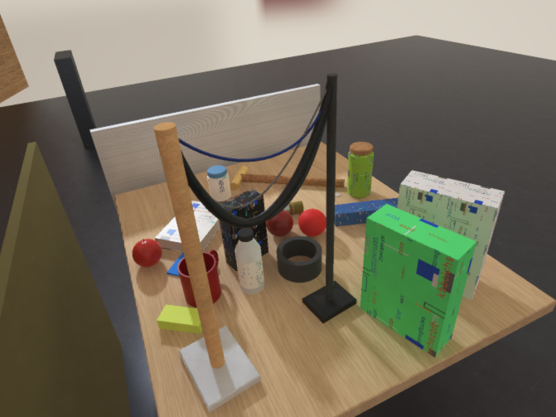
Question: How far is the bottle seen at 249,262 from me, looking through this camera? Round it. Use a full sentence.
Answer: The estimated depth of the bottle seen at 249,262 from the camera is 77 cm.

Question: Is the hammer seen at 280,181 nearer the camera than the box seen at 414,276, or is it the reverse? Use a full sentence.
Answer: Between the hammer seen at 280,181 and the box seen at 414,276, the one that comes first in depth is the box.

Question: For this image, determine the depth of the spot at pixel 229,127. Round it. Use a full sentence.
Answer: The range from the camera to the spot at pixel 229,127 is 128 cm.

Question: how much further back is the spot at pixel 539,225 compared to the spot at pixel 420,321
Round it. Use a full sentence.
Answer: The distance from the camera to the spot at pixel 539,225 minus the distance to the spot at pixel 420,321 comes out to 132 cm.

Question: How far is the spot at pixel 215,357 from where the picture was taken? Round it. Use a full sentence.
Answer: Relative to the camera, the spot at pixel 215,357 sits at a depth of 64 cm.

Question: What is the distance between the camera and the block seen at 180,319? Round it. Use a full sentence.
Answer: Seen from the camera, the block seen at 180,319 lies at a depth of 74 cm.

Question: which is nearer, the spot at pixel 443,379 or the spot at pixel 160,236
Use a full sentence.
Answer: Between the spot at pixel 443,379 and the spot at pixel 160,236, the one that comes first in depth is the spot at pixel 160,236.

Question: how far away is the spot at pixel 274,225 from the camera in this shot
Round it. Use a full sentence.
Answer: In camera coordinates, the spot at pixel 274,225 has a depth of 94 cm.

